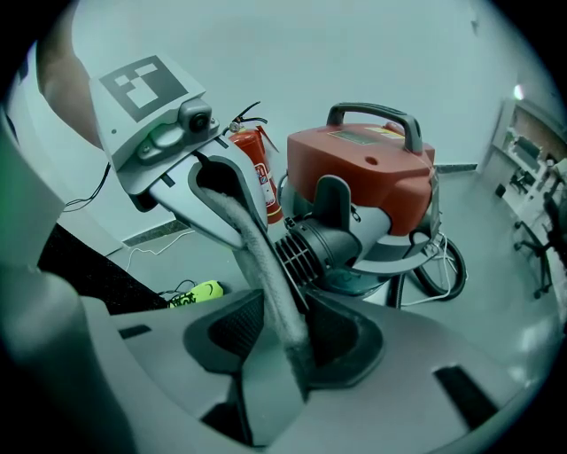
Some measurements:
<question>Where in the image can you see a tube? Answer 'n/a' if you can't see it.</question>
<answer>(x=265, y=265)</answer>
